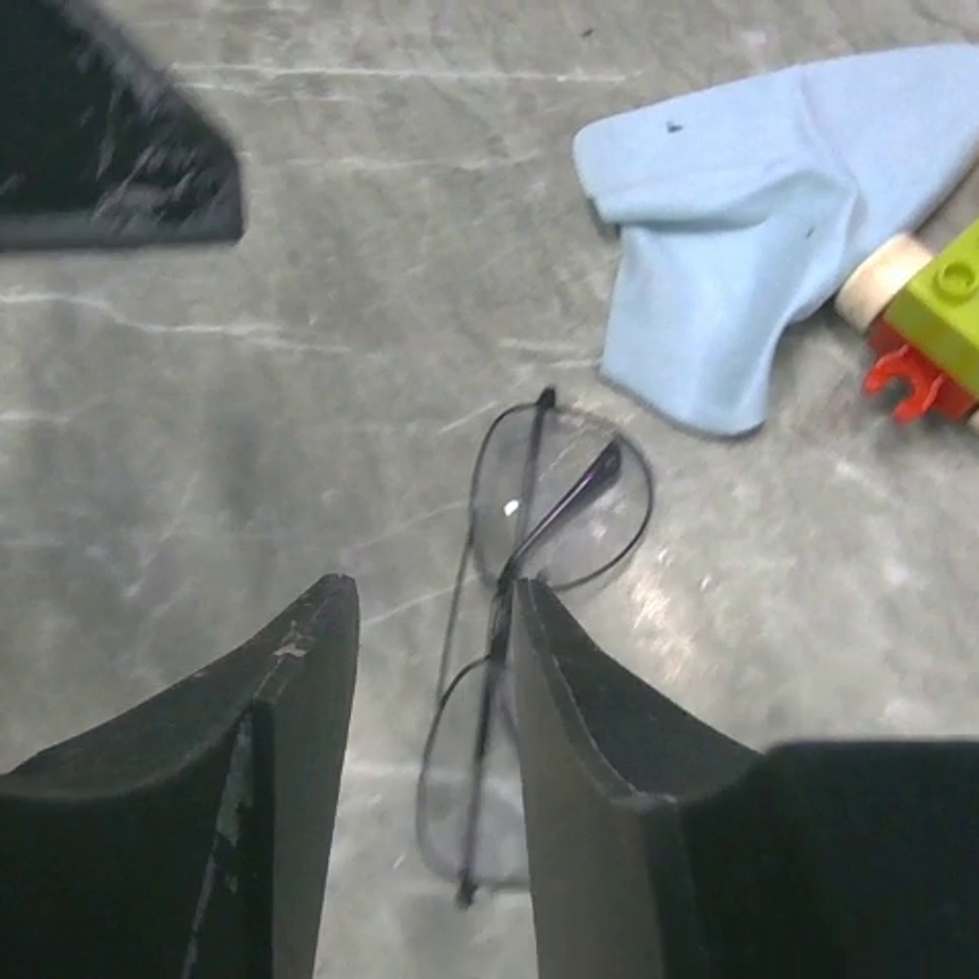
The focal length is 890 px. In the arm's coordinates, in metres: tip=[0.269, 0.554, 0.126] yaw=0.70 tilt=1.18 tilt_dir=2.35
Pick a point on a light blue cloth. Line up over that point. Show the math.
Light blue cloth: pixel (755, 178)
Going straight down, the gripper lands at: (514, 664)
Error right in the image ≈ 0.077 m
Error up in the image ≈ 0.140 m
Image right, in the arm's axes = (cos(yaw), sin(yaw)) = (cos(0.70), sin(0.70)) = (0.765, 0.644)
Image up, in the arm's axes = (-sin(yaw), cos(yaw)) = (-0.644, 0.765)
Move = error right × image right + error up × image up = 0.077 × (0.765, 0.644) + 0.140 × (-0.644, 0.765) = (-0.031, 0.157) m
Goal = tip + move = (0.269, 0.554) + (-0.031, 0.157) = (0.238, 0.711) m
Distance to move = √((-0.031)² + 0.157²) = 0.160 m
Already lined up (within 0.02 m)? 0.160 ≥ 0.02, so no
